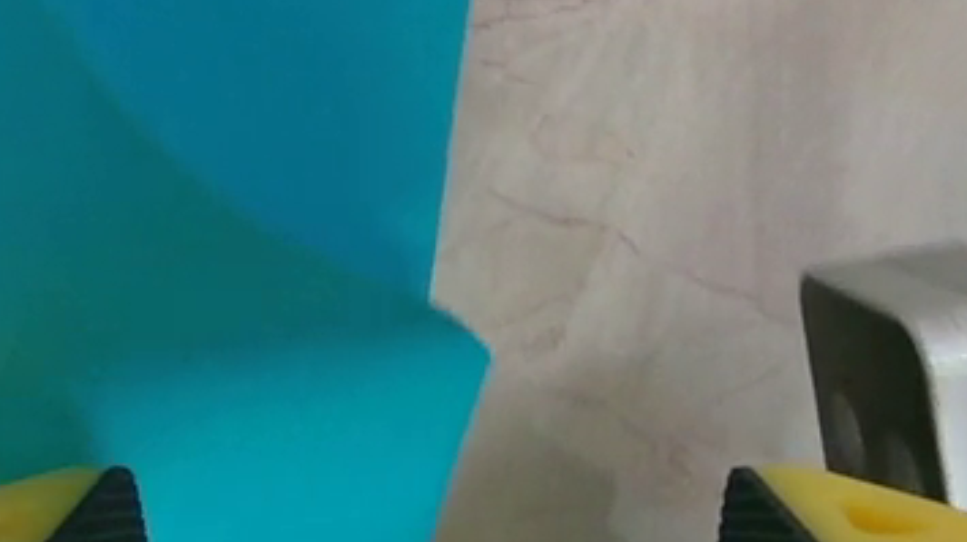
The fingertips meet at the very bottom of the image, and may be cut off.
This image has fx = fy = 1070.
Input: What move in the plane perpendicular to the gripper's axis makes the tool tip face the paper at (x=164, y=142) head-on?
[A] 1.0 inches to the left, 1.0 inches down
[B] 1.0 inches to the right, 1.0 inches up
[C] 1.0 inches to the right, 1.0 inches down
[D] 1.0 inches to the left, 1.0 inches up
Output: [D] 1.0 inches to the left, 1.0 inches up
Input: Work out how far the paper is from the camera's viewpoint.
[A] 4.0 inches
[B] 7.4 inches
Output: [A] 4.0 inches
